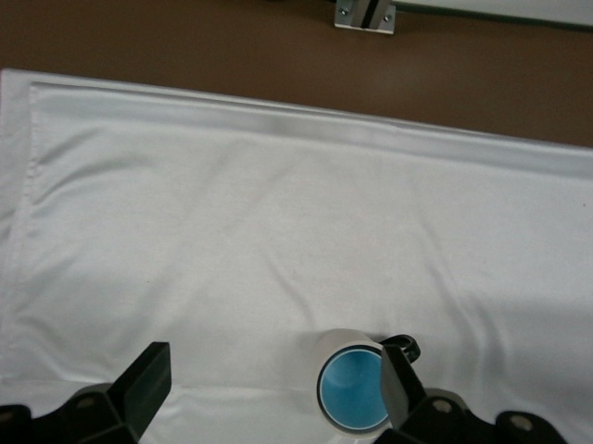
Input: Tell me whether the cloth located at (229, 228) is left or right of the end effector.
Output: Looks like left.
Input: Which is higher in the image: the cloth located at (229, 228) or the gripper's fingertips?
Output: The cloth located at (229, 228) is higher in the image.
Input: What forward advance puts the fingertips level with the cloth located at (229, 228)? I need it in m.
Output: The cloth located at (229, 228): 0.282 meters.
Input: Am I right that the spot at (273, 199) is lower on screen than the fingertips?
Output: No.
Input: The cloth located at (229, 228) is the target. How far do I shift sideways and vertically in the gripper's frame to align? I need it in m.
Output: Move 0.076 meters left and 0.034 meters up.
